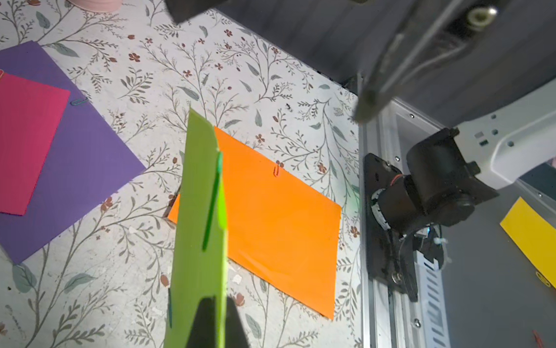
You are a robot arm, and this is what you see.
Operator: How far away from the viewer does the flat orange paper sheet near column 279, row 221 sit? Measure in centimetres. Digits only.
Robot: 42.7
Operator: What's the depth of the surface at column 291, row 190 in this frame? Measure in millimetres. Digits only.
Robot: 463
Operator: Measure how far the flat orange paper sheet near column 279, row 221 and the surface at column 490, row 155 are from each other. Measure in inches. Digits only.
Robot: 9.3
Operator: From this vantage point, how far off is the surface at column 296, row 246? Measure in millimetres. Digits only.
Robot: 425
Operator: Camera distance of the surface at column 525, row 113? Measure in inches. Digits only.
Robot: 15.5
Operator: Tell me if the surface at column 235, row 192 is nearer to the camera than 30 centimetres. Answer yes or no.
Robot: No.
